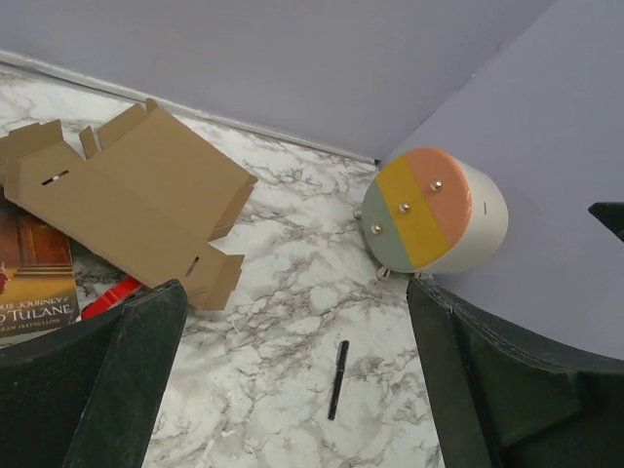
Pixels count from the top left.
Q1. How far is it from the spot at pixel (109, 49) over to the spot at pixel (343, 347) in inches?
A1. About 23.4 inches.

Q2. In three-dimensional space, how far apart are the spot at pixel (48, 222) and the spot at pixel (213, 397) in inches?
A2. About 10.5 inches.

Q3. How far from the spot at pixel (82, 387) is the spot at pixel (74, 81) in inches?
A3. About 25.7 inches.

Q4. How far does the camera sit from the spot at pixel (343, 347) in inches?
A4. About 24.5 inches.

Q5. The spot at pixel (109, 49) or the spot at pixel (48, 222): which one is nearer the camera?
A5. The spot at pixel (48, 222).

